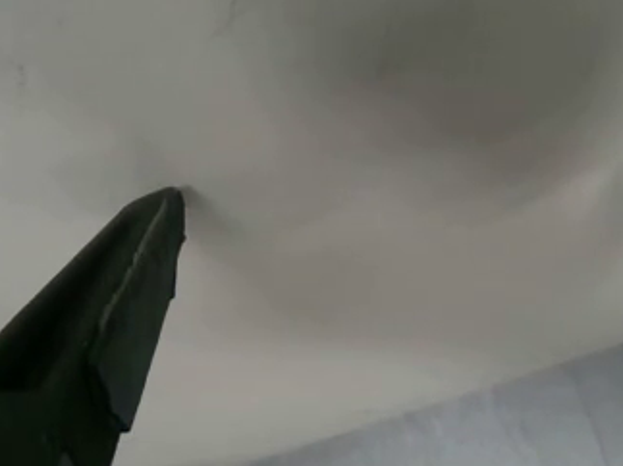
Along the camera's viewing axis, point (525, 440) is 672 millimetres out.
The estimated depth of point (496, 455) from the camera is 692 millimetres.
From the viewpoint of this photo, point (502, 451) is 687 millimetres away.
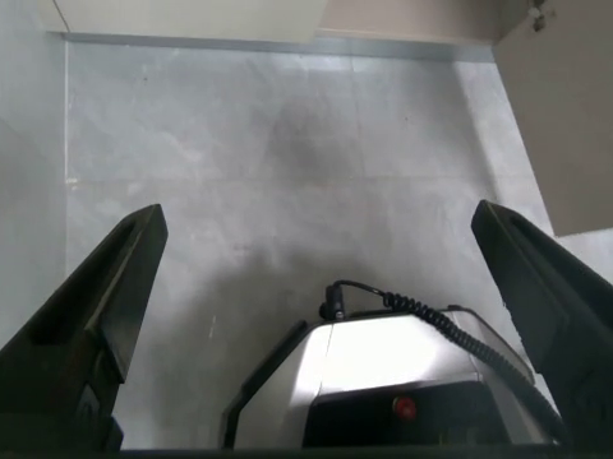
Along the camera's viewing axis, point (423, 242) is 881 millimetres out.
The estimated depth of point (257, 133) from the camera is 820 millimetres.
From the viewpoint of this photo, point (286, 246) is 805 millimetres away.
